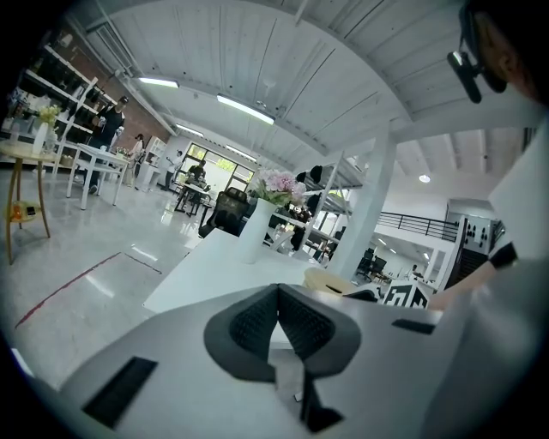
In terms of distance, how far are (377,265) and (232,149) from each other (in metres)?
6.96

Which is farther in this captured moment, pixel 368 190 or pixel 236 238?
pixel 368 190

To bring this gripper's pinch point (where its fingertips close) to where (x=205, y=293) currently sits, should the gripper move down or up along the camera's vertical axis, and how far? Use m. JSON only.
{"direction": "down", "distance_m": 0.097}

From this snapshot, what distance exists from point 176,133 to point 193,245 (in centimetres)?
506.9

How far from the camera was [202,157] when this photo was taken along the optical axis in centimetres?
412.4

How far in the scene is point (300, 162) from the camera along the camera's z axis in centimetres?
388.8

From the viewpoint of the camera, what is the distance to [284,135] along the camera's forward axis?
2915mm

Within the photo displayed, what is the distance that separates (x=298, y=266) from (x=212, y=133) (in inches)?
197.02

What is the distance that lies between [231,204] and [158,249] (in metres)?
1.19

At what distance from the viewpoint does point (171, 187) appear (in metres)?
4.19

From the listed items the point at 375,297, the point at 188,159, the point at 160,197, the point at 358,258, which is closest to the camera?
the point at 375,297

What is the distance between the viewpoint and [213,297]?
22.9 cm

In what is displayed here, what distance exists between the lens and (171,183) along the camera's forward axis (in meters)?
4.17

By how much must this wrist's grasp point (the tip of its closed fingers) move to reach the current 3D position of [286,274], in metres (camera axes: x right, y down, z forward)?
(0.039, 0.174, 0.404)

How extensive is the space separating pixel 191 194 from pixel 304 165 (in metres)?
3.43

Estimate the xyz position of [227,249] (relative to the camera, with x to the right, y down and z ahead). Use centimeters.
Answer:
(-18.9, 12.0, 49.8)

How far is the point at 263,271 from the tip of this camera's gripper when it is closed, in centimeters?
38.1

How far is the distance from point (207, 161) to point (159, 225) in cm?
310.8

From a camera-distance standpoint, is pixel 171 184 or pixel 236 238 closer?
pixel 236 238

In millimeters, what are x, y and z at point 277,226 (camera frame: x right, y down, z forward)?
(52, 122, 2411)

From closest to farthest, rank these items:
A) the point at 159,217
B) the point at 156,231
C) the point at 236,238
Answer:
the point at 236,238, the point at 156,231, the point at 159,217

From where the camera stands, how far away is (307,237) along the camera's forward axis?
52.89 inches

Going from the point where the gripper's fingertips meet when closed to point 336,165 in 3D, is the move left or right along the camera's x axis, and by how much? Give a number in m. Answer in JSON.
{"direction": "right", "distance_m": 0.689}

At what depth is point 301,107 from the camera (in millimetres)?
1836

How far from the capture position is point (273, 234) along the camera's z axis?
237.2cm

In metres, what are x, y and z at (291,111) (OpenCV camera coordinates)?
(0.312, -2.071, 2.010)

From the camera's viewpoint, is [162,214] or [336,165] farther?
[162,214]
